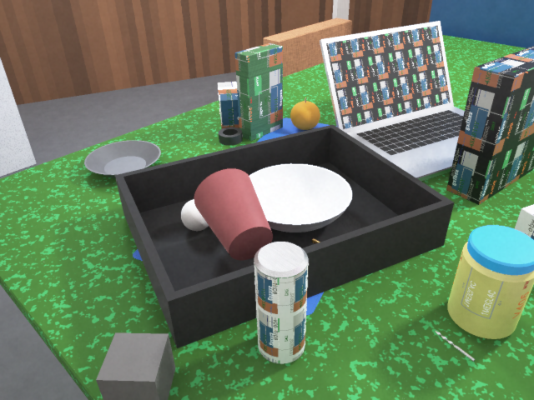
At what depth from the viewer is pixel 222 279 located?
49.8 cm

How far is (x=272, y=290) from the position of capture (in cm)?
43.1

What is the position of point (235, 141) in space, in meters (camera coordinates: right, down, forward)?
(-0.066, -0.123, 0.946)

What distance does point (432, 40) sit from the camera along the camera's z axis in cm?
103.5

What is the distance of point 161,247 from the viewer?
2.169ft

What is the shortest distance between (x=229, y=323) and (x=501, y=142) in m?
0.493

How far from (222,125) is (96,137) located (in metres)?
1.787

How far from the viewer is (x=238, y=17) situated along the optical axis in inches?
129.16

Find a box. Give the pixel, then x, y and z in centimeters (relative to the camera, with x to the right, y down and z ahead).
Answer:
[496,128], at (34.1, -10.6, 67.3)

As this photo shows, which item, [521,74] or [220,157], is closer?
[521,74]

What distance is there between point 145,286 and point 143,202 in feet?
0.581

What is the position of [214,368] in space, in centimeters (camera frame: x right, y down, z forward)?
(-5.7, 18.4, 49.0)

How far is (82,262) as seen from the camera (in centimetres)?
64.2

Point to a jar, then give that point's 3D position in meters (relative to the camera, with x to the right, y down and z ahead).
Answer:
(492, 282), at (0.234, 0.085, 0.468)

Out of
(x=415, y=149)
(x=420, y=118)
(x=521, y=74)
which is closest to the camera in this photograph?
(x=521, y=74)

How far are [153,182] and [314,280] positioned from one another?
316mm

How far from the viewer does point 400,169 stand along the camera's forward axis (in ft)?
2.279

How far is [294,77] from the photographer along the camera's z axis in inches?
51.58
